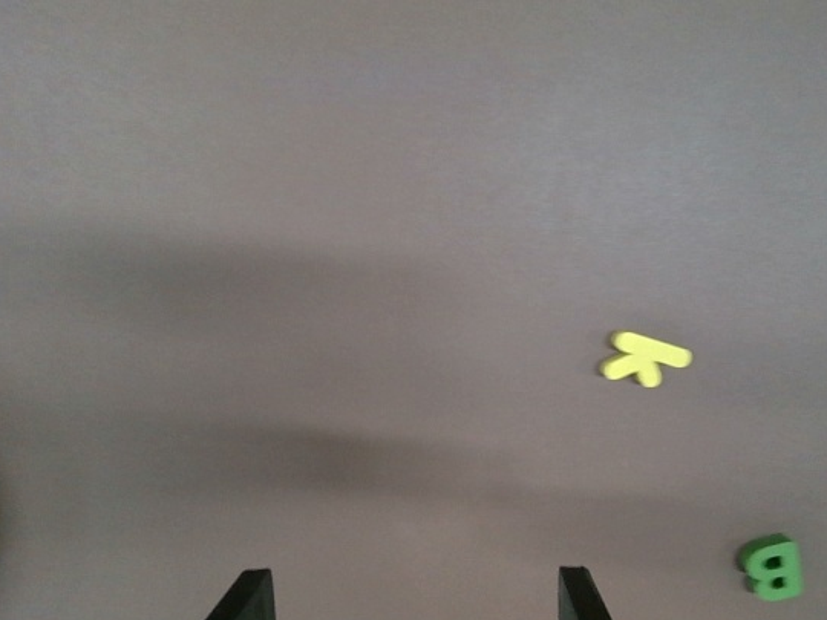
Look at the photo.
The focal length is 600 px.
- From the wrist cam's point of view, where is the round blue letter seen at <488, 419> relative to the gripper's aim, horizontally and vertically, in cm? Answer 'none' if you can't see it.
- none
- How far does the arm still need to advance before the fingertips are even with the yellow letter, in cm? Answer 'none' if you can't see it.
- 9.9 centimetres
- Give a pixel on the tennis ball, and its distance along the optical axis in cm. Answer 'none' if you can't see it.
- none
